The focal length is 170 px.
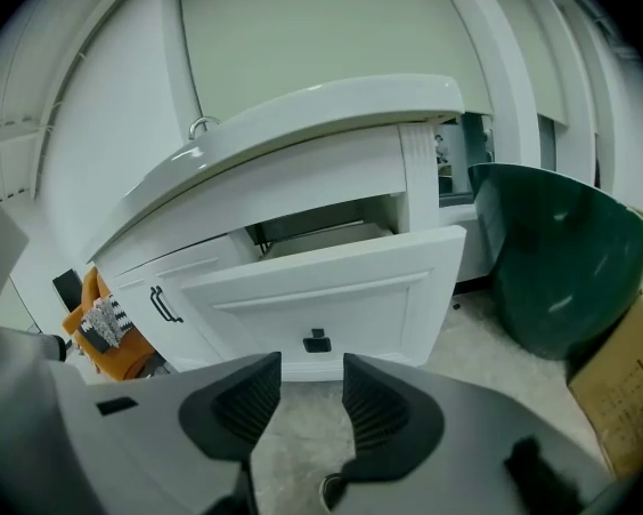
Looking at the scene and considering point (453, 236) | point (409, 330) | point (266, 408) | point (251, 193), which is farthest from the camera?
point (251, 193)

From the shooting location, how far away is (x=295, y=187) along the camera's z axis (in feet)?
0.77

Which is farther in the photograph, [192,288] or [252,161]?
[252,161]

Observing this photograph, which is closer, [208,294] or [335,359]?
[208,294]

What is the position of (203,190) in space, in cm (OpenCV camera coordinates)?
(-18.7, -11.2, 23.4)

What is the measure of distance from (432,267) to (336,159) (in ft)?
0.58

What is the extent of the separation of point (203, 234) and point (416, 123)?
372 millimetres

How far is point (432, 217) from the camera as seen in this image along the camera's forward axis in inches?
9.48

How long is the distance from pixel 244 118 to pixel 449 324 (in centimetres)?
100.5

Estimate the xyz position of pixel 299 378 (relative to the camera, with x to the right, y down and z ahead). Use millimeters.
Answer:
(-34, 198, 243)

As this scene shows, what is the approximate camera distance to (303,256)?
143 mm

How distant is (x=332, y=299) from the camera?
16.0 cm

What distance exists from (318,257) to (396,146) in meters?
0.19

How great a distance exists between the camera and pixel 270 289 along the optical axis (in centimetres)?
15.1

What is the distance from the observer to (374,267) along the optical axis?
0.14 m

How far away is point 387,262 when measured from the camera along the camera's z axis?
0.13 metres

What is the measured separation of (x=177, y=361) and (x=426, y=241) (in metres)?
0.93

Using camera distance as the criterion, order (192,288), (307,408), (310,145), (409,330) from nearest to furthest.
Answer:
(192,288), (409,330), (310,145), (307,408)

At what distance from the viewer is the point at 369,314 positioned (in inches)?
6.75

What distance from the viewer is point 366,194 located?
0.23 m

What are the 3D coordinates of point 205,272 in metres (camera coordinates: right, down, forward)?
(-0.234, 0.027, 0.305)

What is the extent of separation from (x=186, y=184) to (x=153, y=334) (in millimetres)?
640

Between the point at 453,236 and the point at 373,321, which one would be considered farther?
the point at 373,321
